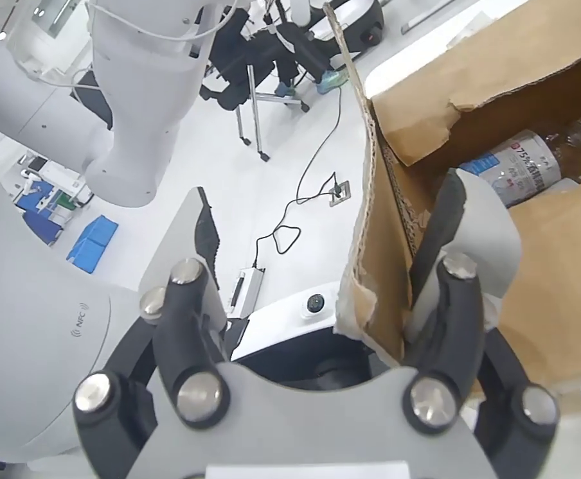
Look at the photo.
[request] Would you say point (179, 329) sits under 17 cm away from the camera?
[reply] yes
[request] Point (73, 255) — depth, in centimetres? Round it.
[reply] 344 cm
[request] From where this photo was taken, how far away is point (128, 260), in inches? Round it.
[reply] 116 in
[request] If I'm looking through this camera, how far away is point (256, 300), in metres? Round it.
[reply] 1.57 m
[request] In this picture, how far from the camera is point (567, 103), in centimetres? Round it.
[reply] 27 cm
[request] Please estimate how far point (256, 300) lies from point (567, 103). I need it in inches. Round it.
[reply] 57 in
